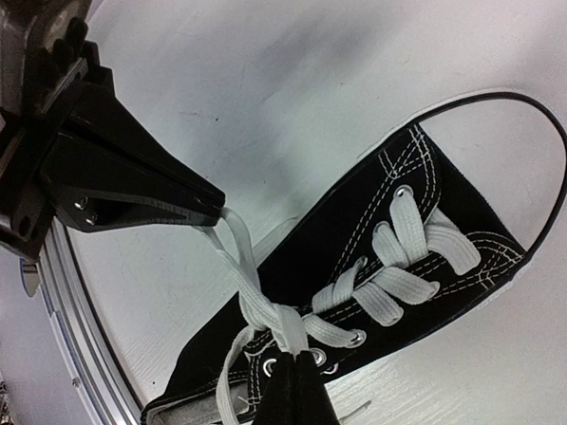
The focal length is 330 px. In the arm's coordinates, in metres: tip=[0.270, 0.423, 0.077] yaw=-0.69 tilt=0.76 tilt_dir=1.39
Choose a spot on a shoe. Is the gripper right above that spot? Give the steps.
Shoe: pixel (433, 223)
Going straight down, the gripper lands at: (325, 346)
Gap right in the picture ≈ 0.038 m
Gap up in the picture ≈ 0.045 m
Picture right, in the arm's axes = (cos(yaw), sin(yaw)) = (cos(-0.69), sin(-0.69)) = (0.771, -0.637)
Picture up, in the arm's axes = (-sin(yaw), cos(yaw)) = (0.637, 0.771)
Move = gap right × picture right + gap up × picture up = 0.038 × (0.771, -0.637) + 0.045 × (0.637, 0.771) = (0.058, 0.010) m
Target = tip + move = (0.270, 0.423) + (0.058, 0.010) = (0.328, 0.433) m
Distance to move = √(0.058² + 0.010²) = 0.059 m
Lined up (within 0.02 m)? 0.059 ≥ 0.02, so no
